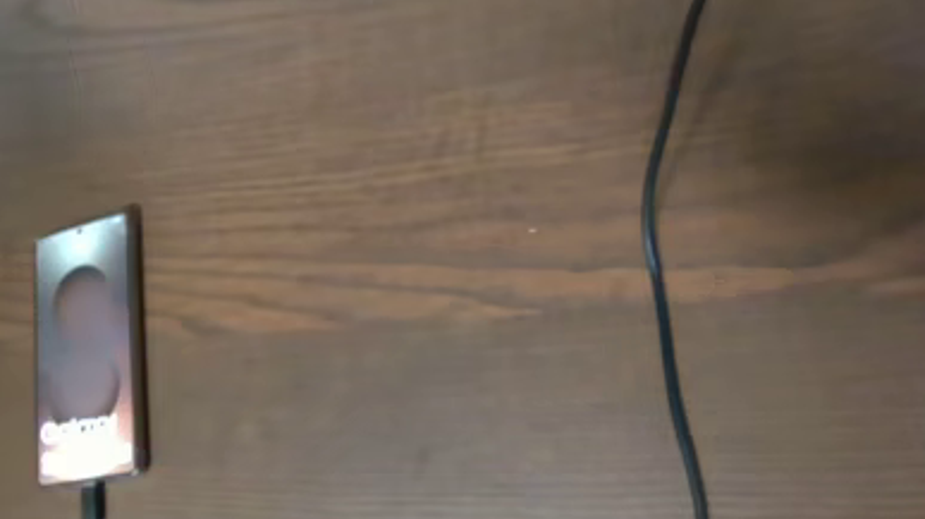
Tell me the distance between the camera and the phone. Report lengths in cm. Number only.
45.4
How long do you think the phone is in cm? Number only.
15.8
